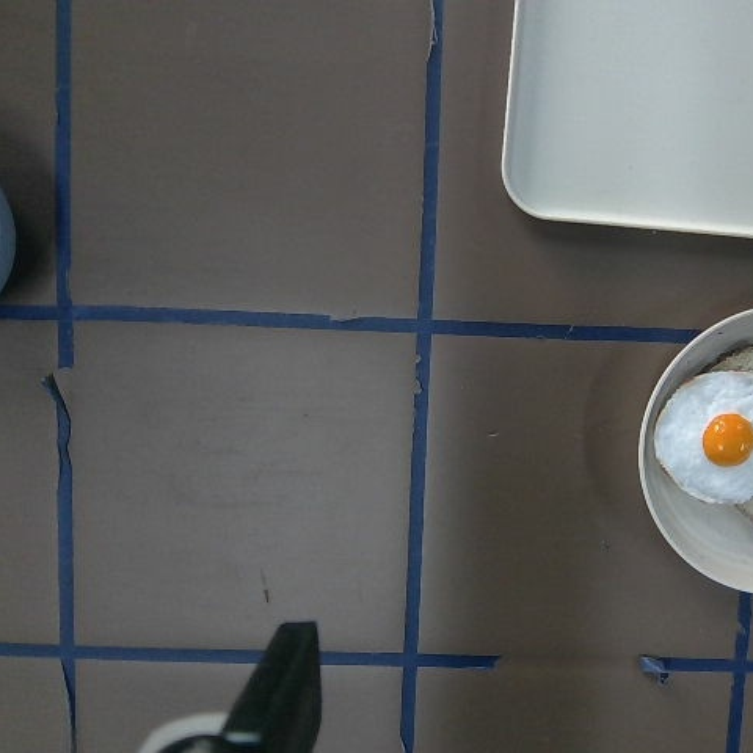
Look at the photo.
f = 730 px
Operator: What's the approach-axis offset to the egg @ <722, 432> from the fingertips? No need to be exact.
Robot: 0.32 meters
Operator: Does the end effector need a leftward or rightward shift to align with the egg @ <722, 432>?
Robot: Right
